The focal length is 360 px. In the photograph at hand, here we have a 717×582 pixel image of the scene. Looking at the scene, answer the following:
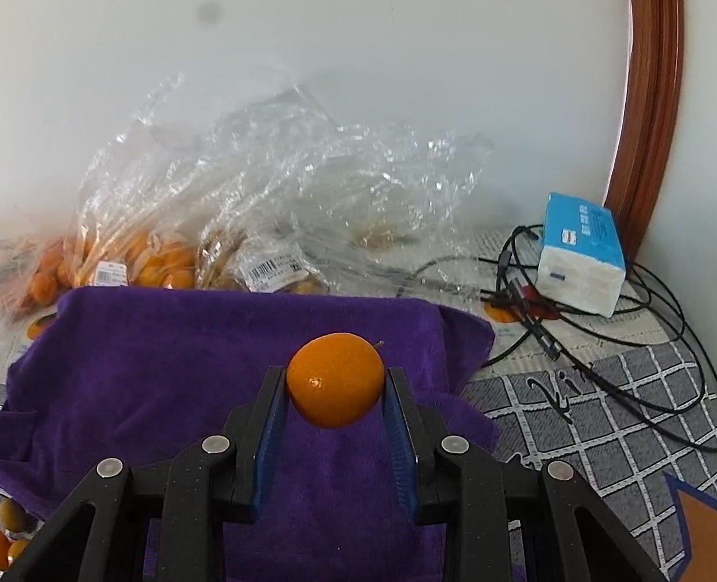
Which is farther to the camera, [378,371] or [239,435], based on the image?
[378,371]

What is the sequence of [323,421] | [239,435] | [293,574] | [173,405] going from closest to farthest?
[239,435]
[323,421]
[293,574]
[173,405]

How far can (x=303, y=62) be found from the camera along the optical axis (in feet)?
0.965

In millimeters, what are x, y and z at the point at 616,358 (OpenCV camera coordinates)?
(226, 59, 248)

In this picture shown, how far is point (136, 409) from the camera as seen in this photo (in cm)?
21.3

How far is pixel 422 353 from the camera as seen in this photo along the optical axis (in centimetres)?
23.4

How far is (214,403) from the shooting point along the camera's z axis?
0.224 metres

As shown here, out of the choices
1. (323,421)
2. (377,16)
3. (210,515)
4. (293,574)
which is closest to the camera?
(210,515)

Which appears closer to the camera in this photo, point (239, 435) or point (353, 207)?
point (239, 435)

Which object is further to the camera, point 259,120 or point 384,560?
point 259,120

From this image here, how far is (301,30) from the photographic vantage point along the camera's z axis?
0.274 metres

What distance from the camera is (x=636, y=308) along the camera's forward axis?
0.293 meters

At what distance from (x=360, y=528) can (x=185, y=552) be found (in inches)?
6.08

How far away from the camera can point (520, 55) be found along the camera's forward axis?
29.6 centimetres

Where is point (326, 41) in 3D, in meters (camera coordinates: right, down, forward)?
(-0.027, -0.242, 0.284)

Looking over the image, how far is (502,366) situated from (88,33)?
0.527 metres

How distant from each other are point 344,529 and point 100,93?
1.515 ft

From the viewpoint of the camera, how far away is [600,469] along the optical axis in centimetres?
17.7

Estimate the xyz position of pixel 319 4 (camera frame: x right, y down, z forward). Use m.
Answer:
(-0.032, -0.275, 0.259)

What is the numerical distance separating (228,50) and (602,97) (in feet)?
1.444

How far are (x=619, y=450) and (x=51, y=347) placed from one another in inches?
18.13

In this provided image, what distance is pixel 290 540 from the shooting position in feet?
0.517

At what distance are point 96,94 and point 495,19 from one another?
44.3 cm
